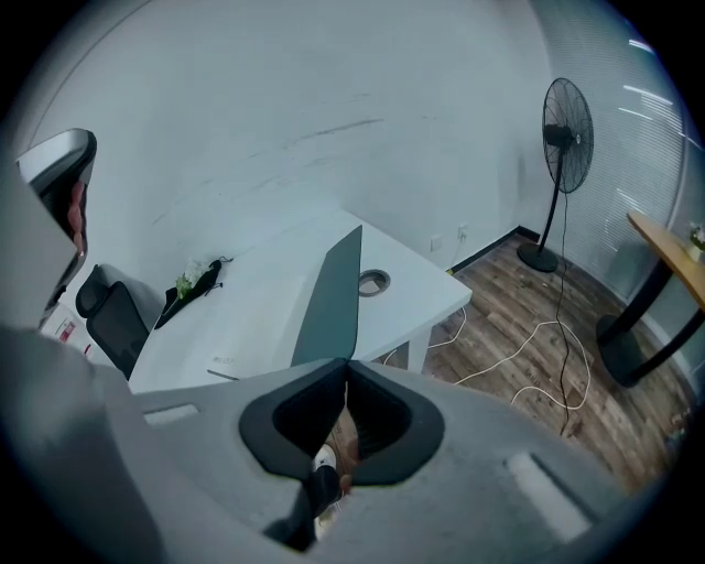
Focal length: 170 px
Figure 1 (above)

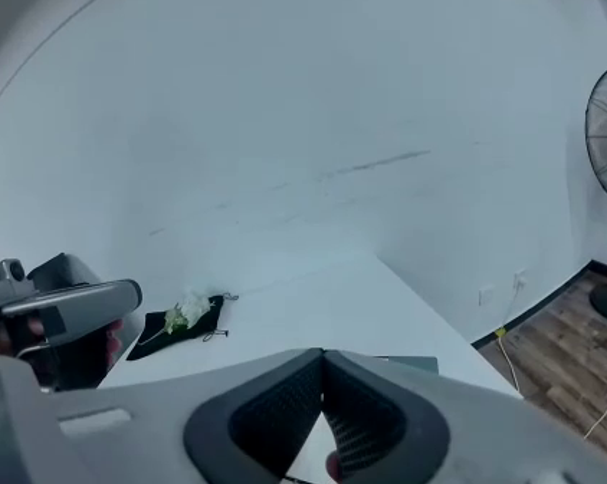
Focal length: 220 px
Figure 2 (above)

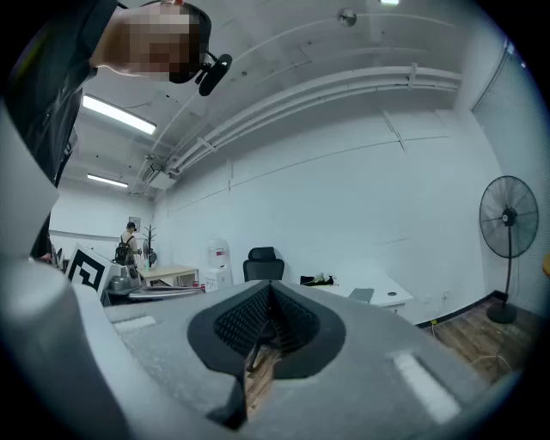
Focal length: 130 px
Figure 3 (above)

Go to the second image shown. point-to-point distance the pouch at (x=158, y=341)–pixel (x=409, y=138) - 103 centimeters.
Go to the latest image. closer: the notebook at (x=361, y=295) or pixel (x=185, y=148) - The notebook at (x=361, y=295).
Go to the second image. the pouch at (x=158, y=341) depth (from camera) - 58 centimeters.
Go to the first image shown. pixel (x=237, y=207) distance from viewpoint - 53 centimeters.
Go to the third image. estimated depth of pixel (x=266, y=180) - 179 centimeters.
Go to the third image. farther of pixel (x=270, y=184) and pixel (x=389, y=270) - Pixel (x=270, y=184).
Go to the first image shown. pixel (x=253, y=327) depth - 28 centimeters.
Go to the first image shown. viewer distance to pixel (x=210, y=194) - 47 centimeters.
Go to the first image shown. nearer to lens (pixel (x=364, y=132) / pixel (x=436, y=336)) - Pixel (x=364, y=132).
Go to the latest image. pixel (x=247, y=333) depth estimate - 7 centimeters.
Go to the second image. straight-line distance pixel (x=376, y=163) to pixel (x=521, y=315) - 127 centimeters.
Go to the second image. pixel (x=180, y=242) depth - 70 centimeters.
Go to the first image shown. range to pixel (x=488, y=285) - 103 centimeters.
